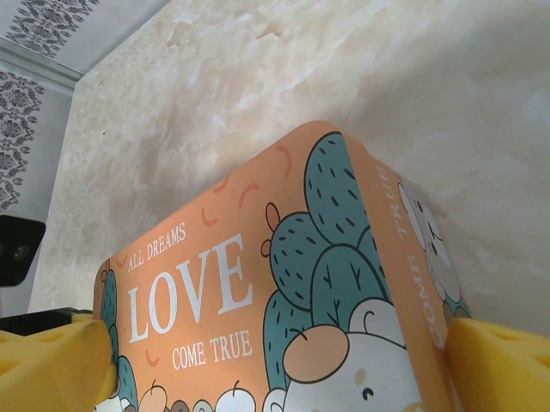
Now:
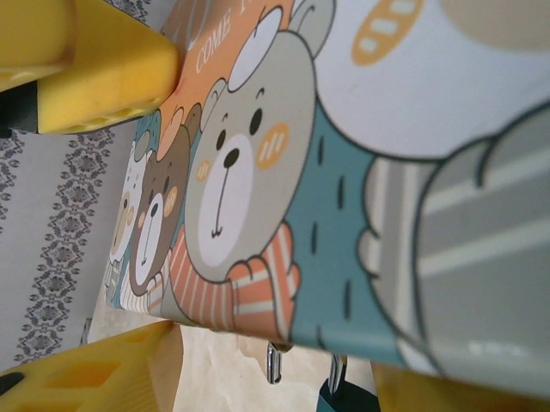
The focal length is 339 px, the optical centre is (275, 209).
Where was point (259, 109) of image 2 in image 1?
out of view
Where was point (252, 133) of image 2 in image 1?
out of view
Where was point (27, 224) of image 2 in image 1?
out of view
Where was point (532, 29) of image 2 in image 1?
out of view
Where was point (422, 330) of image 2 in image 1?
on the gripper
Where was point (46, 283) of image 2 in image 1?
out of view
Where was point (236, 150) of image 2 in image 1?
out of view
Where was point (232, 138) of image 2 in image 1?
out of view
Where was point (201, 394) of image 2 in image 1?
out of view
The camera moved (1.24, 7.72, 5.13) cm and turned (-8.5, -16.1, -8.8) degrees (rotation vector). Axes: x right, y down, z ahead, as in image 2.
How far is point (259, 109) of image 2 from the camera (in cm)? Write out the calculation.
Match in image 1: out of view, so can't triangulate
Estimated depth ≈ 6.5 cm
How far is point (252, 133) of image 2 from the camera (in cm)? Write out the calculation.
Match in image 1: out of view, so can't triangulate
Estimated depth ≈ 6.5 cm
